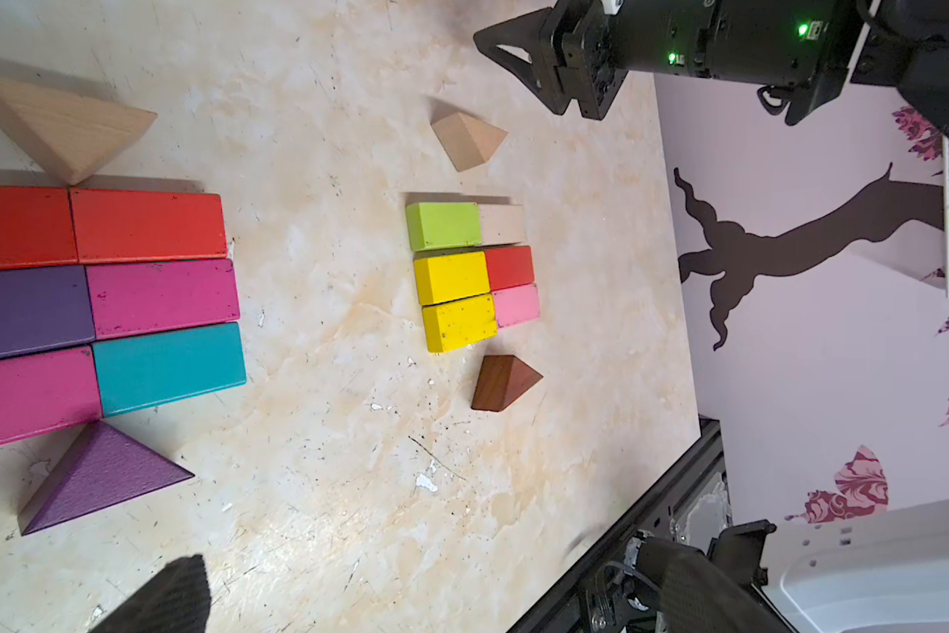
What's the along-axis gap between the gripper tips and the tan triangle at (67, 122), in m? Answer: Approx. 0.13 m.
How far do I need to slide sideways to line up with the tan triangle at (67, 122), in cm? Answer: 14 cm to the left, approximately.
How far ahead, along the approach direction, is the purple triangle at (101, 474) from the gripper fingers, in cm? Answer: 7 cm along the approach axis.
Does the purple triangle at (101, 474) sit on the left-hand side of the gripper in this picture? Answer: yes
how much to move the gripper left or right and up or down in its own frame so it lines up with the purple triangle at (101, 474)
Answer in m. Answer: Go 0.12 m to the left and 0.05 m down.
